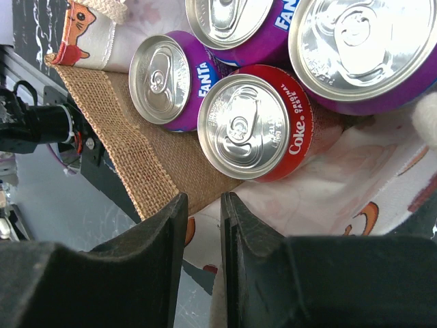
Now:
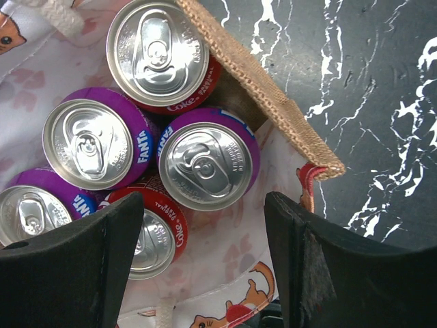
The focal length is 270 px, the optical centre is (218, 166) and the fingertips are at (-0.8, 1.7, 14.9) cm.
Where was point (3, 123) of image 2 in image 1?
out of view
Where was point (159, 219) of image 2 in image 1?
[281, 105]
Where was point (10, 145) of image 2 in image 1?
out of view
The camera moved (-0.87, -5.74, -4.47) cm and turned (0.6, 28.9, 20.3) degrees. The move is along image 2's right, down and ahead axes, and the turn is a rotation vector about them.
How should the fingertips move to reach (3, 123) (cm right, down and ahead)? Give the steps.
Match in image 1: out of view, so can't triangulate
Estimated depth ~ 14.5 cm
Right of the camera ~ -11.8 cm
Down from the camera ~ -2.4 cm
From the fingertips = (right, down, depth) - fingertips = (-11.8, -2.4, 14.5) - (-0.8, 1.7, 14.9) = (-11.0, -4.1, -0.4) cm
Is that point where the fingertips would close? no
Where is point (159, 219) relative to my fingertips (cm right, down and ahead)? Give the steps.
Match in image 1: (281, 105)
Lens distortion: small
Without the rotation = (281, 105) rotated by (-0.6, -28.9, -20.3) degrees = (119, 112)
Parallax in y = 112 - 219 = -107 px
Pixels from centre = 112 - 166 = -54 px
Depth = (focal length * move down - pixels from centre * move ahead) / parallax = (270 * (-5.74) - (-54) * (-4.47)) / (-107) = (-1549.8 - 241.38) / (-107) = -1791.18 / (-107) = 16.7 cm
Right of the camera = (x - centre x) * depth / focal length = (159 - 218) * 16.7 / 270 = -3.6 cm
Down from the camera = (y - centre y) * depth / focal length = (219 - 166) * 16.7 / 270 = 3.3 cm
From the fingertips = (right, down, depth) - fingertips = (-3.6, 3.3, 16.7) - (-0.8, 1.7, 14.9) = (-2.8, 1.6, 1.8) cm
Is that point where the fingertips would close? no
